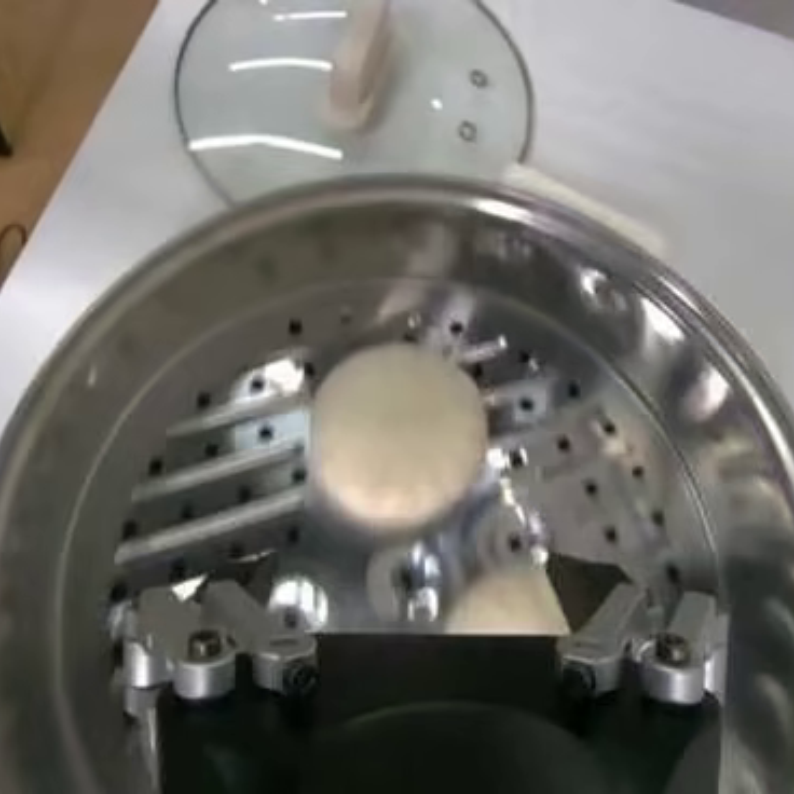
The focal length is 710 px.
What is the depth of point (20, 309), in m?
0.481
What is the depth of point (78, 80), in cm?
142.6
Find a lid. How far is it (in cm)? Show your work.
Pixel: (333, 89)
Edges: (175, 100), (529, 100)
Apparent span = 529 − 175 = 354 px
Physical span ≈ 27.7 cm
Distance from the camera = focal length × physical span ÷ apparent span = 710 × 27.7 ÷ 354 = 55.6 cm
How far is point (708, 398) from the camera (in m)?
0.278
